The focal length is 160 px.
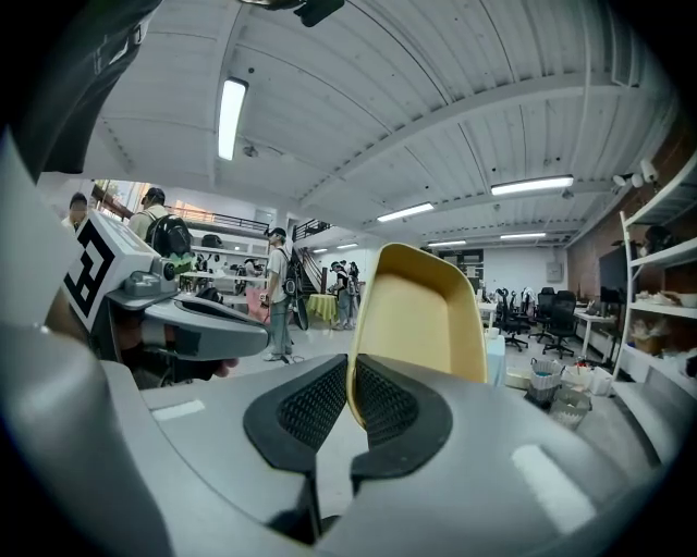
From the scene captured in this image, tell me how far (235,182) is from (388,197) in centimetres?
324.5

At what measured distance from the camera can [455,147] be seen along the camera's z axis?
1.605 meters

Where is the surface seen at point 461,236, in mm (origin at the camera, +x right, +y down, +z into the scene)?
(3397, -1188, 4383)

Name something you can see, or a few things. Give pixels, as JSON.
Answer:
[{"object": "container", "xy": [424, 316]}]

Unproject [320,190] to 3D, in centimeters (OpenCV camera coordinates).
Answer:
(-55.5, -163.1, 293.5)

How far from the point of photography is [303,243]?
5776 mm

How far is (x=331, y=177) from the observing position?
2.643 m

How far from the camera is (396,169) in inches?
91.06

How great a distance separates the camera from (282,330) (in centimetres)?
203.9

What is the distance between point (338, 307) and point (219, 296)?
92.61 inches

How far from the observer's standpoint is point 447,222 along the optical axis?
407.2 centimetres

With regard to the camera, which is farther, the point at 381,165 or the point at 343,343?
the point at 343,343

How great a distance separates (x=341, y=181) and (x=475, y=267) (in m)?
4.849

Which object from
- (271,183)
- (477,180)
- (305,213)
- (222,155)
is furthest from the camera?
(305,213)

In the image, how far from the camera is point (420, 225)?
4619mm

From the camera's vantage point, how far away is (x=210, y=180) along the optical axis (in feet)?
7.434

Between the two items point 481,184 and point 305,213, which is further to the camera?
point 305,213

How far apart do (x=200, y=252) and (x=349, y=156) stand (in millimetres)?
3061
